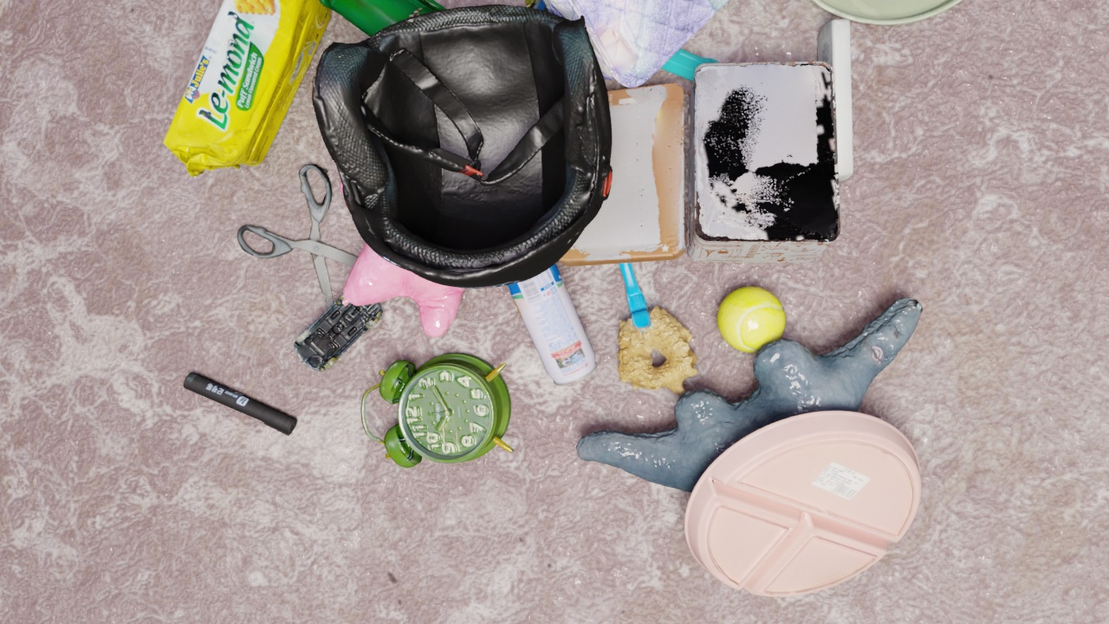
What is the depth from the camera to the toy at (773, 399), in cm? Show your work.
Edge pixels: (590, 460), (919, 301)
Physical size across the view: about 35.4 cm
Apparent size = sqrt((919 - 590)^2 + (460 - 301)^2) = 365 px
Focal length: about 800 px
Depth = focal length * physical size / apparent size = 800 * 35.4 / 365 = 77.6 cm
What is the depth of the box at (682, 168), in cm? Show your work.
Edge pixels: (575, 243), (827, 243)
Physical size across the view: about 24.0 cm
Apparent size = 827 - 575 = 252 px
Depth = focal length * physical size / apparent size = 800 * 24.0 / 252 = 76.2 cm
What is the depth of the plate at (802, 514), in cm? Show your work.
Edge pixels: (687, 503), (919, 503)
Physical size across the view: about 21.7 cm
Apparent size = 919 - 687 = 232 px
Depth = focal length * physical size / apparent size = 800 * 21.7 / 232 = 74.8 cm
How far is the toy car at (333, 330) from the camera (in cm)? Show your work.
Edge pixels: (310, 367), (379, 303)
Physical size across the view: about 10.0 cm
Apparent size = sqrt((379 - 310)^2 + (367 - 303)^2) = 94 px
Depth = focal length * physical size / apparent size = 800 * 10.0 / 94 = 85.1 cm
